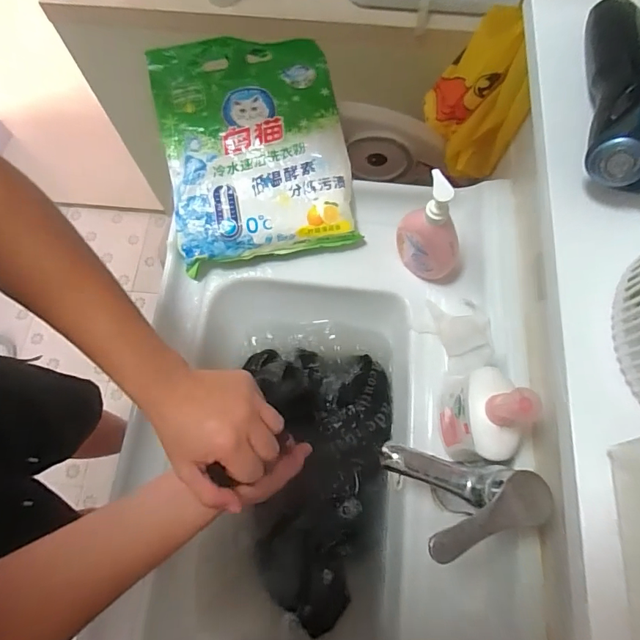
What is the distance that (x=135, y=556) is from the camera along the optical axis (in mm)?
405

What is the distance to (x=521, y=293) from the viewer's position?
0.566 metres

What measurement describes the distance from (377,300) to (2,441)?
542mm

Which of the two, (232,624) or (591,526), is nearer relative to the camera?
(591,526)

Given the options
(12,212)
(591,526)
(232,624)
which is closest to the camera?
(591,526)

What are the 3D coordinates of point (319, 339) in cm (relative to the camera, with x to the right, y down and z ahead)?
(-0.2, 2.5, 69.3)

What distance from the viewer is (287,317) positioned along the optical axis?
0.688 metres

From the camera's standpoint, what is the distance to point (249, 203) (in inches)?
24.38

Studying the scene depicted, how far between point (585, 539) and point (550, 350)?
0.974 ft

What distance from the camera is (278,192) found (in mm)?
627

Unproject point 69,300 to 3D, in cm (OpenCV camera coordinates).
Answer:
(-21.7, -1.9, 38.8)

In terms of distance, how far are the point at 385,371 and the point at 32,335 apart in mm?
1262

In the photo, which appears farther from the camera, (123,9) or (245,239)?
(123,9)

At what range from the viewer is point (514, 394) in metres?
0.429

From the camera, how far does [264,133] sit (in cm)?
62.6

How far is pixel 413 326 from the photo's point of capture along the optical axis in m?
0.638

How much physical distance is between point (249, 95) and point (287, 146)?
0.093 meters

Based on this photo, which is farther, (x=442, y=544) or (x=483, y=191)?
(x=483, y=191)

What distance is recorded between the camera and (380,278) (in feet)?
2.180

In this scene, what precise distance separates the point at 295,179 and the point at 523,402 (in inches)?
16.01

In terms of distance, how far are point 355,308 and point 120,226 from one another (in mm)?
1155

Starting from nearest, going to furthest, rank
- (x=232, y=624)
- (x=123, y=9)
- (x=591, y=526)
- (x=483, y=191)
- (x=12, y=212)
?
(x=591, y=526) → (x=12, y=212) → (x=232, y=624) → (x=483, y=191) → (x=123, y=9)

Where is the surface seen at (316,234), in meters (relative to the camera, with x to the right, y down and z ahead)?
(-0.006, -0.123, 0.631)
